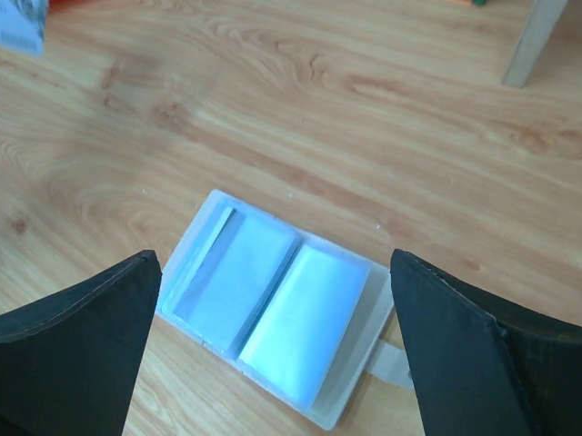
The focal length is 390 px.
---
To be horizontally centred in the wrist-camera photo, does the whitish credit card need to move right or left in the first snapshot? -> right
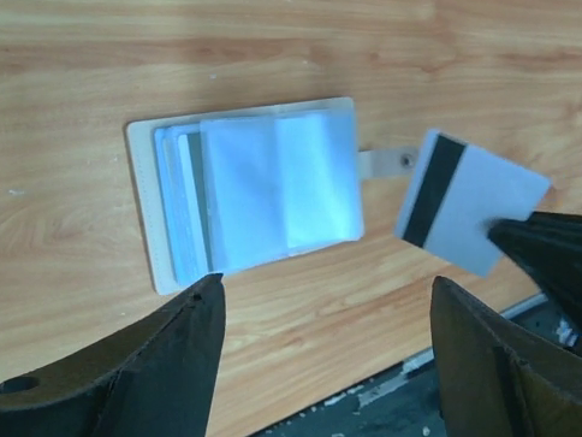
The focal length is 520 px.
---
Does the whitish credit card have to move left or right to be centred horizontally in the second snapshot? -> left
